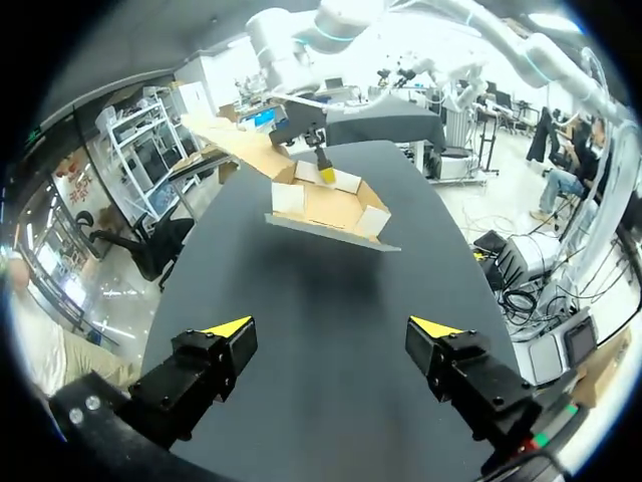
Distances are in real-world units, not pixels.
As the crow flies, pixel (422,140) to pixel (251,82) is 418.7 cm.
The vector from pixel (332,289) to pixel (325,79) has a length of 452.2 cm.
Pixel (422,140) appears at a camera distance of 114.2 cm.
